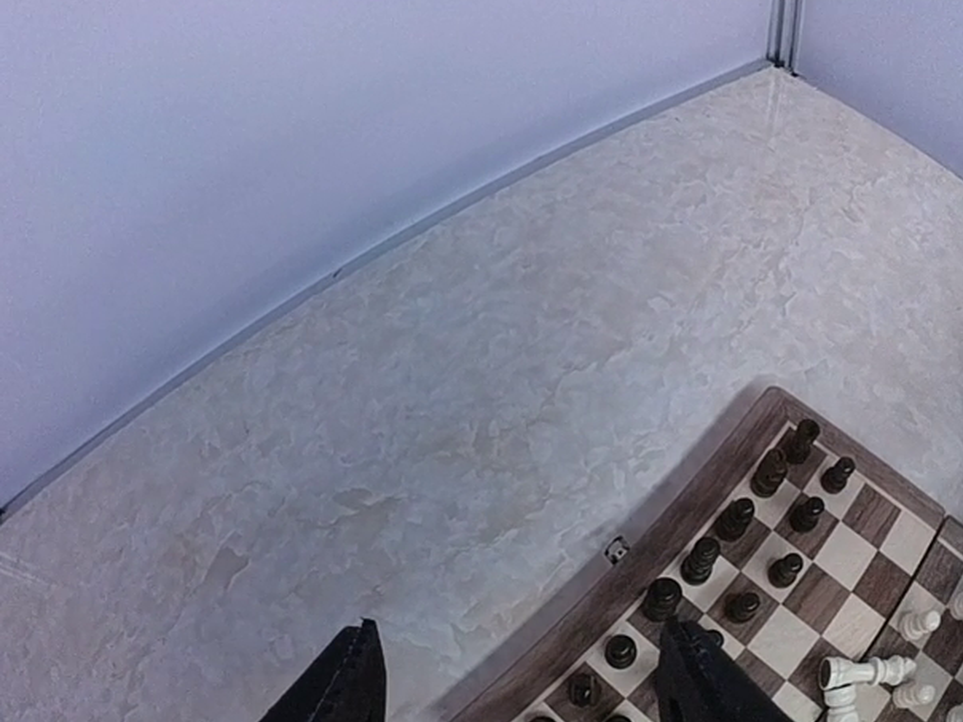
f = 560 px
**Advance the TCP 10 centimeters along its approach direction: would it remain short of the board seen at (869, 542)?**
Yes

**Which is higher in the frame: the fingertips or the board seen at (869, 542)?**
The board seen at (869, 542)

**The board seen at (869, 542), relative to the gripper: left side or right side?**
Right

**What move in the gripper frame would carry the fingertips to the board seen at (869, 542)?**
20.4 centimeters right, then 11.8 centimeters down, then 13.4 centimeters forward

